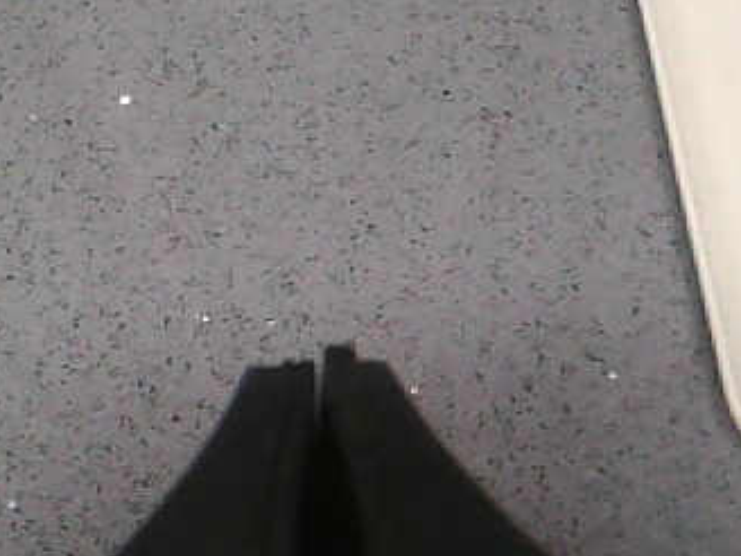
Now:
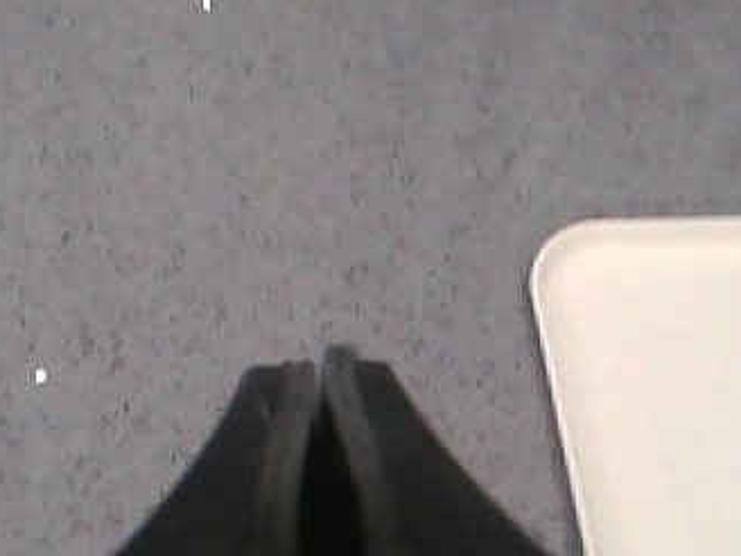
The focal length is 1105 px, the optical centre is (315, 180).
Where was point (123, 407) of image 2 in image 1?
[211, 128]
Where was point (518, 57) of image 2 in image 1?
out of view
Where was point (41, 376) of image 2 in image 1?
[126, 100]
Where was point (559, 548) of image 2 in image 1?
[664, 246]
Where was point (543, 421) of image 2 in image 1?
[649, 122]
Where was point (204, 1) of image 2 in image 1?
out of view
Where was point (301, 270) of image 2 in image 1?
out of view
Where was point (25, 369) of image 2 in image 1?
[109, 94]
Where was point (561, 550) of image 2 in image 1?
[669, 248]
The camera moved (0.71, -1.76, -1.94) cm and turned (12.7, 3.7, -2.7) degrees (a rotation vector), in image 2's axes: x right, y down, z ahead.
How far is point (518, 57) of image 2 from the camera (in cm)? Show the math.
Same point in image 1: out of view, so can't triangulate
Depth by eye ~ 55.2 cm
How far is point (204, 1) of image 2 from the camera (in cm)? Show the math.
Same point in image 1: out of view, so can't triangulate
Depth by eye ~ 57.5 cm
